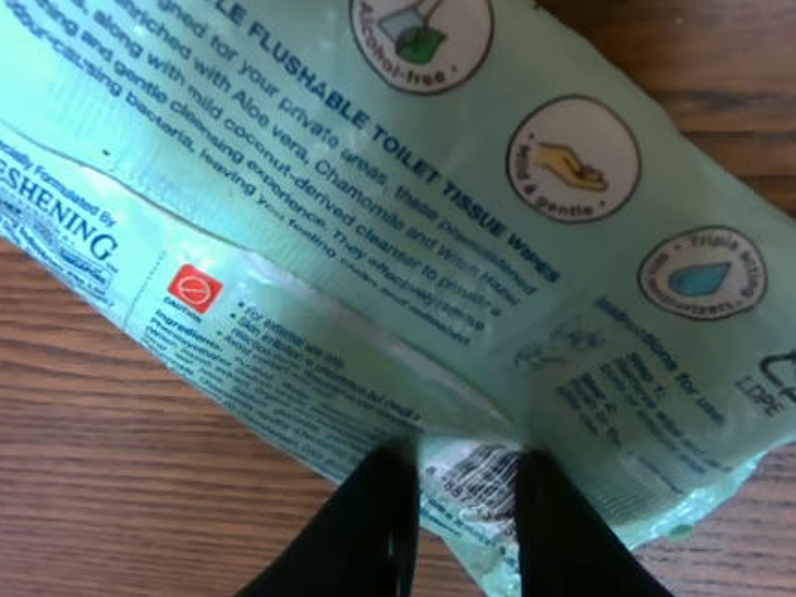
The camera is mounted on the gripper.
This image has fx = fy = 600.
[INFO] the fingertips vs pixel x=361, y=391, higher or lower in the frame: lower
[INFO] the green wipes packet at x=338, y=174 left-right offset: 0.013 m to the left
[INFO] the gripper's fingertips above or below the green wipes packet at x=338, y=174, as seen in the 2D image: below
